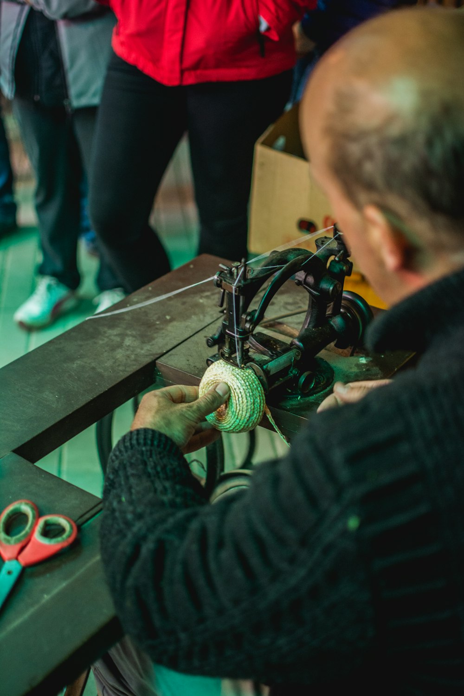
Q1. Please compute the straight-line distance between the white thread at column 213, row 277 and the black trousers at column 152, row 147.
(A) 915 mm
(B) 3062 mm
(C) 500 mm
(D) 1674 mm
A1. (C) 500 mm

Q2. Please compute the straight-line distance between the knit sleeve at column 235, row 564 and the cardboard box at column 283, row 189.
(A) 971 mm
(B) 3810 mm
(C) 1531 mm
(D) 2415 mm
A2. (C) 1531 mm

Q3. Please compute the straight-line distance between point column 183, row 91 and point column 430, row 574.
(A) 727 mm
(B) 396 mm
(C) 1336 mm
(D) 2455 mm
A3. (C) 1336 mm

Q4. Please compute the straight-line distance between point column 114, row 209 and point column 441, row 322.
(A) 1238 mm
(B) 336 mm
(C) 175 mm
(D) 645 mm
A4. (A) 1238 mm

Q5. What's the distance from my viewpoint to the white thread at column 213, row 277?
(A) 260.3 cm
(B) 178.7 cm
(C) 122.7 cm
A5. (B) 178.7 cm

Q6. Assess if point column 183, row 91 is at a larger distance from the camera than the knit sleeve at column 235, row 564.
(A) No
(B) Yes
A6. (B) Yes

